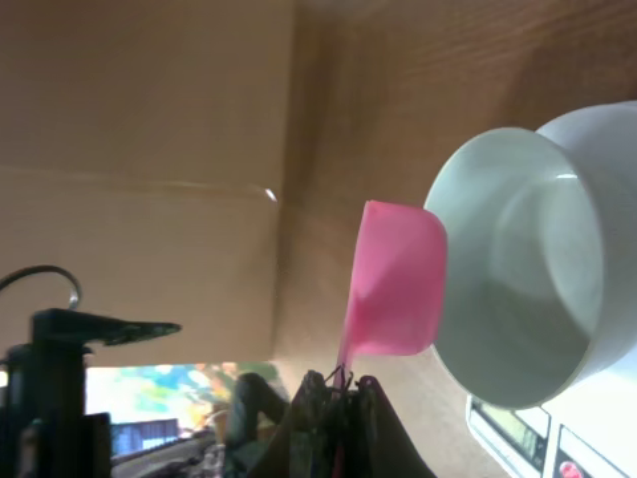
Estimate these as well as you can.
Q: Which is the closer of the two, the spot at pixel [394, 343] or the spot at pixel [202, 246]?
(A) the spot at pixel [202, 246] (B) the spot at pixel [394, 343]
A: B
Q: What is the distance between the camera and the spot at pixel [628, 359]?
(A) 166 mm (B) 24 mm (C) 86 mm (D) 45 mm
A: A
Q: The spot at pixel [41, 193] and the spot at pixel [567, 412]: which is further from the camera?
(A) the spot at pixel [567, 412] (B) the spot at pixel [41, 193]
A: B
Q: Could you estimate how far the spot at pixel [483, 89] is from the camera?
(A) 1582 mm (B) 928 mm (C) 545 mm (D) 320 mm
A: D
Q: How far do you reckon the spot at pixel [41, 193] is from the spot at pixel [628, 359]?
(A) 215 mm (B) 588 mm (C) 355 mm (D) 971 mm
A: D
Q: How far into the scene is the spot at pixel [59, 302], counting from the camera?
(A) 913 mm (B) 344 mm (C) 211 mm (D) 560 mm
A: A
